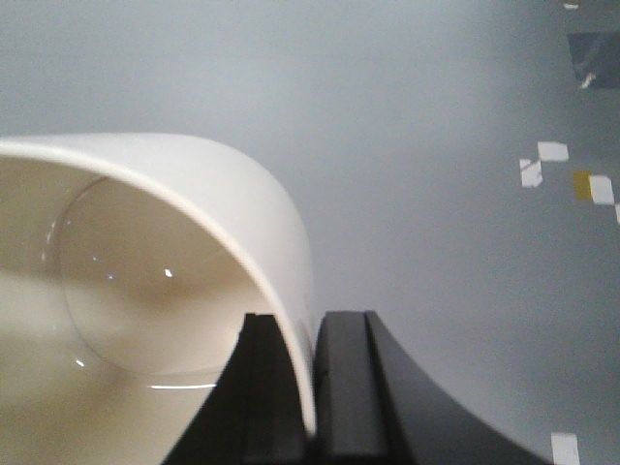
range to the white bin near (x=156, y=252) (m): 0.176
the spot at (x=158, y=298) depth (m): 0.182
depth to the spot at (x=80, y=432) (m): 0.174
